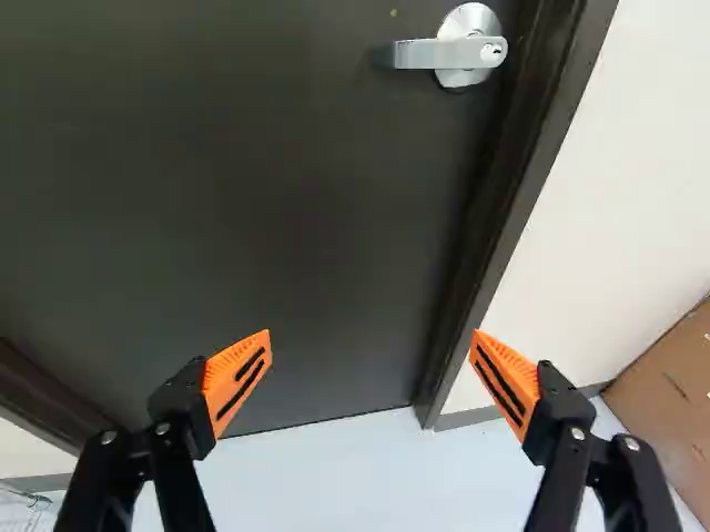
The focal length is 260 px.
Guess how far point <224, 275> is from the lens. Roughly 0.476m
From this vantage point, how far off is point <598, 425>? Roughly 0.963m
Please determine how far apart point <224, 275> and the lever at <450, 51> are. Roughly 0.462m
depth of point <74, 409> Roughly 0.605m
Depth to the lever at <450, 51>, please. Roughly 0.268m
